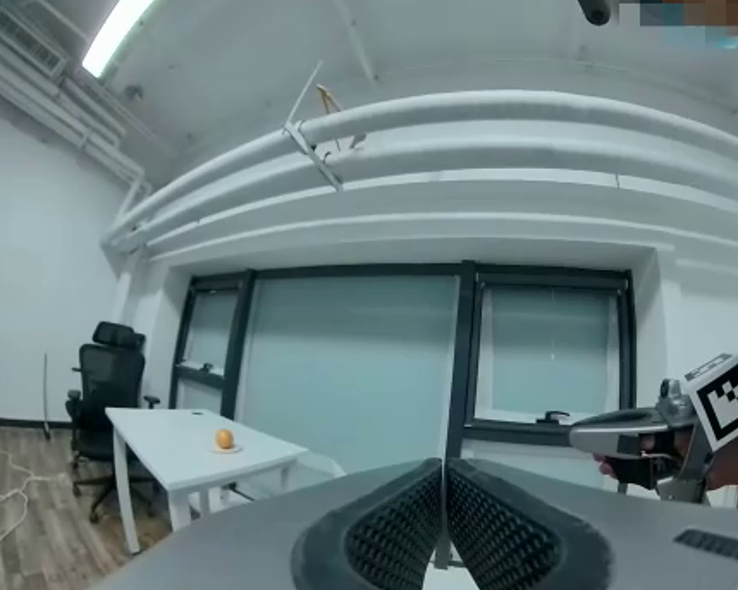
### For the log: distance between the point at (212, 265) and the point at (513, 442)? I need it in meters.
2.52 metres

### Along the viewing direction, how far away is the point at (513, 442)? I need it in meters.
1.01 metres

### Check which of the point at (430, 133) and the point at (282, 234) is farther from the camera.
the point at (282, 234)

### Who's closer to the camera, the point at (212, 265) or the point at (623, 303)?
the point at (623, 303)

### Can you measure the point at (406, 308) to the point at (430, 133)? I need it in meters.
1.02 metres

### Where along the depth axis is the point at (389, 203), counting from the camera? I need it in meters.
1.39 metres

